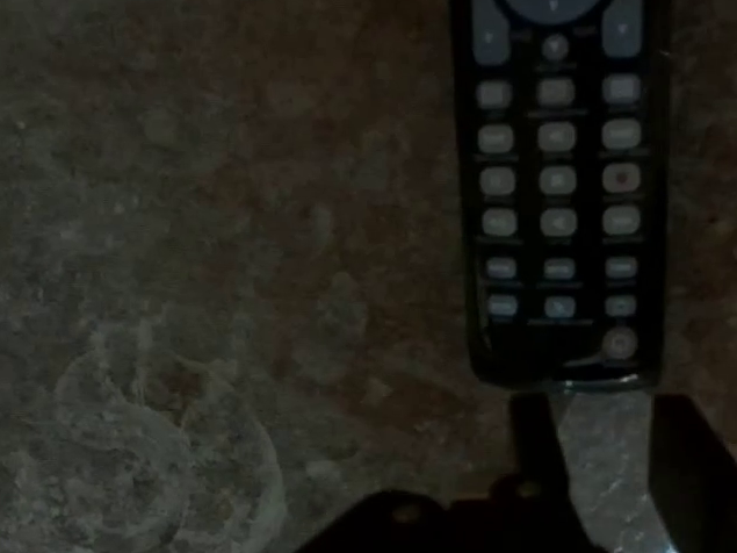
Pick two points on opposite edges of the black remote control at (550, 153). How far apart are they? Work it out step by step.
Real size: about 4.4 cm
Opposite edges: (460, 153), (666, 153)
Size in the image = 666 - 460 = 206 px
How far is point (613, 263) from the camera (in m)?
0.187
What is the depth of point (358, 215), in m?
0.229
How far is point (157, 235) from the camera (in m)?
0.241
